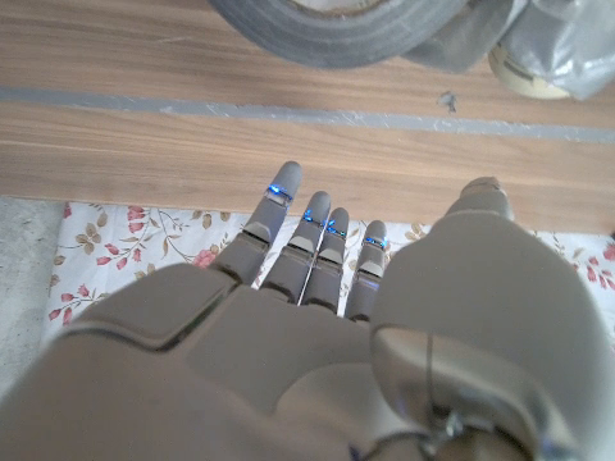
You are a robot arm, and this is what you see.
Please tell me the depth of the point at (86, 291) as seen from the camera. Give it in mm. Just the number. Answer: 469
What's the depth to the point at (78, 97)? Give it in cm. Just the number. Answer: 27.5
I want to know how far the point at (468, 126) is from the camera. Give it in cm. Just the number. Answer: 26.9
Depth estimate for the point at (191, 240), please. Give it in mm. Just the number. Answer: 488
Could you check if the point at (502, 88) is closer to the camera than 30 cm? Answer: yep
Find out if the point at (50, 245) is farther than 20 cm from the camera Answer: yep
